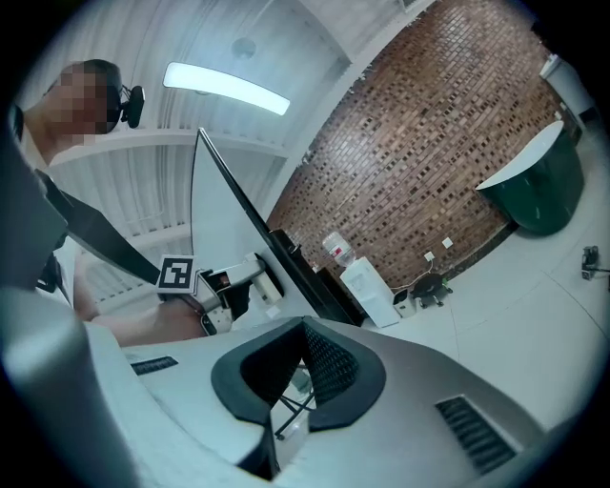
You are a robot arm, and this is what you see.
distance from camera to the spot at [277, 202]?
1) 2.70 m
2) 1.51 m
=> 1
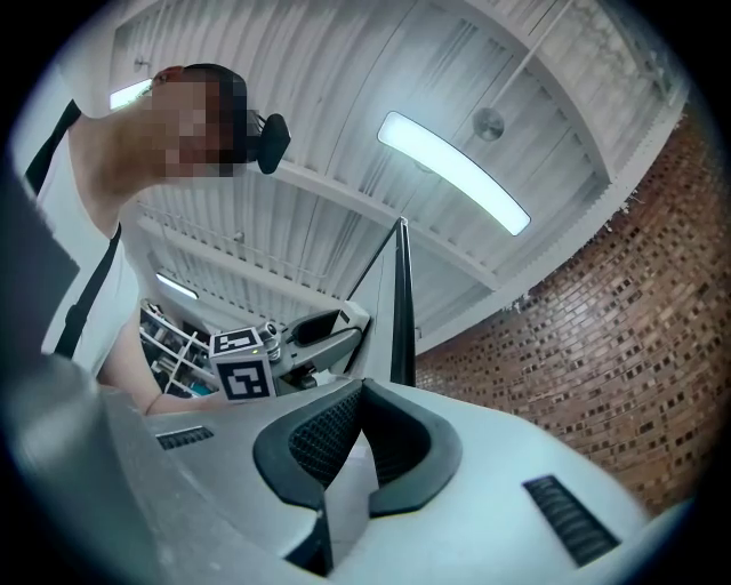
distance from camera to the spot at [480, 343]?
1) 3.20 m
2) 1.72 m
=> 2
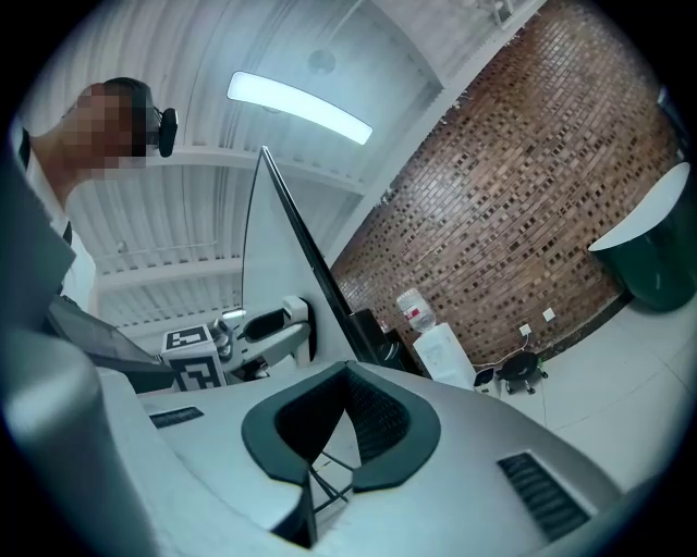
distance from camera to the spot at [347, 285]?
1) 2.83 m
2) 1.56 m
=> 1
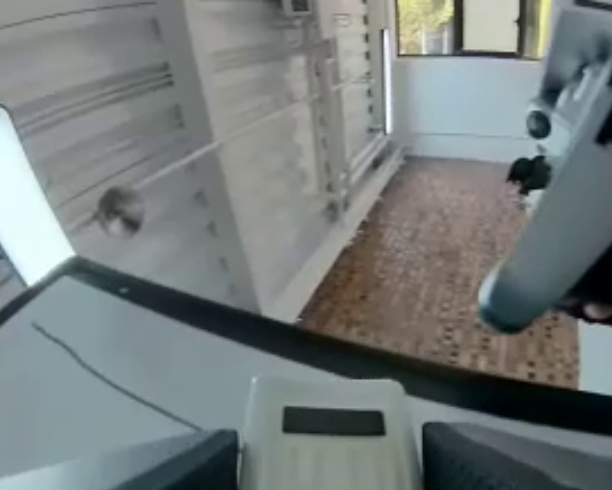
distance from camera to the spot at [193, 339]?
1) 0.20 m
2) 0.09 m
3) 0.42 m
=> 1
